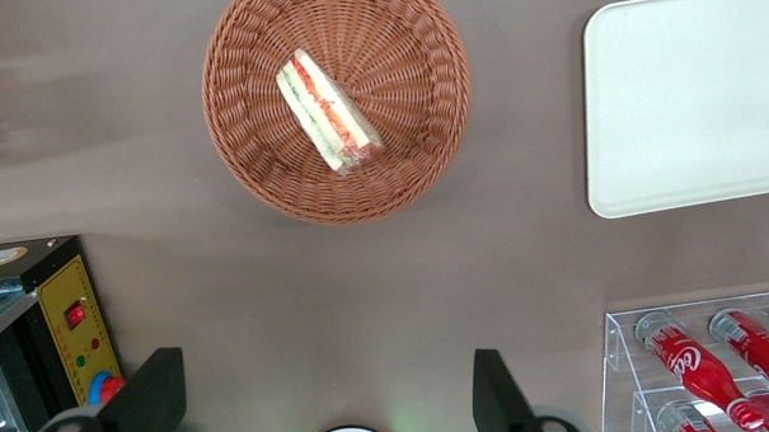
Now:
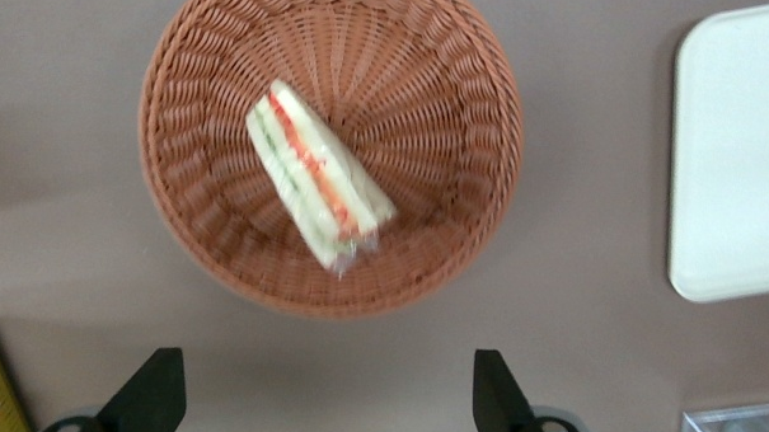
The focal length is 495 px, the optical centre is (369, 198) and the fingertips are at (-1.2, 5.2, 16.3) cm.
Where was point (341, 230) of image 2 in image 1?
[345, 145]
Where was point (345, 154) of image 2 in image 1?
[347, 99]
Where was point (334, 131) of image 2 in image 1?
[339, 85]
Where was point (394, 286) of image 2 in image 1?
[382, 200]
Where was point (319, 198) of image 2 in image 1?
[330, 126]
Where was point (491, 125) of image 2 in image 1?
[450, 81]
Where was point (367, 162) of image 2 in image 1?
[363, 109]
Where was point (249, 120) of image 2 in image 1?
[279, 77]
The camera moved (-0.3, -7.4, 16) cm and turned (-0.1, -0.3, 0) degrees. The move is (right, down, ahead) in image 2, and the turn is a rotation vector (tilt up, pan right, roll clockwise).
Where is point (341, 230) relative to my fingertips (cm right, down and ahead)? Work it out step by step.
In image 1: (345, 145)
Lens distortion: small
Without the rotation = (345, 145) rotated by (0.1, 0.3, 0) degrees = (348, 144)
Parallax in y = 144 - 230 = -86 px
Pixels from centre = 144 - 198 = -54 px
Depth = (focal length * move down - pixels from centre * move ahead) / parallax = (495 * (-7.4) - (-54) * 16) / (-86) = (-3663 - (-864)) / (-86) = -2799 / (-86) = 32.5 cm
Right of the camera = (x - centre x) * depth / focal length = (341 - 369) * 32.5 / 495 = -1.8 cm
Down from the camera = (y - centre y) * depth / focal length = (230 - 198) * 32.5 / 495 = 2.1 cm
From the fingertips = (right, down, depth) - fingertips = (-1.8, 2.1, 32.5) - (-1.2, 5.2, 16.3) = (-0.6, -3.1, 16.2) cm
If I closed now, would that point be between the fingertips? no
